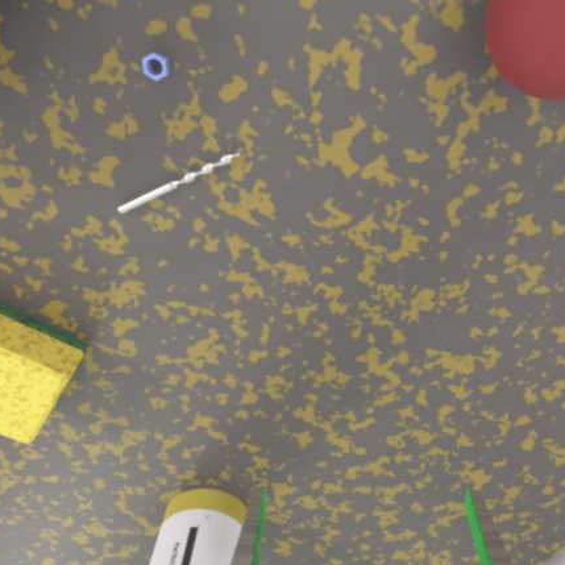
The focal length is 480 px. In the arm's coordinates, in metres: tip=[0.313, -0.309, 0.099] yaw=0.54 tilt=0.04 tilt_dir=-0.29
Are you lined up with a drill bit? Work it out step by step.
Drill bit: at (175, 183)
Where the gripper would land: (344, 263)
Gap right in the picture ~ -0.080 m
Gap up in the picture ~ 0.045 m
Picture right, in the arm's axes = (cos(yaw), sin(yaw)) = (cos(0.54), sin(0.54)) = (0.858, 0.514)
Picture up, in the arm's axes = (-sin(yaw), cos(yaw)) = (-0.514, 0.858)
Move = gap right * picture right + gap up * picture up = -0.080 * (0.858, 0.514) + 0.045 * (-0.514, 0.858) = (-0.092, -0.003) m
New position = tip + move = (0.313, -0.309) + (-0.092, -0.003) = (0.221, -0.312) m
Length of the move = sqrt((-0.092)**2 + (-0.003)**2) = 0.092 m
Lined up (within 0.02 m)? 0.092 >= 0.02, so no
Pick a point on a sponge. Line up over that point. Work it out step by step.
Sponge: at (15, 368)
Where the gripper would land: (344, 263)
Gap right in the picture ~ -0.167 m
Gap up in the picture ~ -0.042 m
Picture right, in the arm's axes = (cos(yaw), sin(yaw)) = (cos(0.54), sin(0.54)) = (0.858, 0.514)
Picture up, in the arm's axes = (-sin(yaw), cos(yaw)) = (-0.514, 0.858)
Move = gap right * picture right + gap up * picture up = -0.167 * (0.858, 0.514) + (-0.042) * (-0.514, 0.858) = (-0.122, -0.122) m
New position = tip + move = (0.313, -0.309) + (-0.122, -0.122) = (0.191, -0.431) m
Length of the move = sqrt((-0.122)**2 + (-0.122)**2) = 0.173 m
Lined up before the move (within 0.02 m)? 0.173 >= 0.02, so no
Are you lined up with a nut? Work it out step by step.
Nut: at (150, 71)
Where the gripper would land: (344, 263)
Gap right in the picture ~ -0.083 m
Gap up in the picture ~ 0.094 m
Picture right, in the arm's axes = (cos(yaw), sin(yaw)) = (cos(0.54), sin(0.54)) = (0.858, 0.514)
Picture up, in the arm's axes = (-sin(yaw), cos(yaw)) = (-0.514, 0.858)
Move = gap right * picture right + gap up * picture up = -0.083 * (0.858, 0.514) + 0.094 * (-0.514, 0.858) = (-0.120, 0.038) m
New position = tip + move = (0.313, -0.309) + (-0.120, 0.038) = (0.193, -0.271) m
Length of the move = sqrt((-0.120)**2 + 0.038**2) = 0.126 m
Lined up (within 0.02 m)? 0.126 >= 0.02, so no
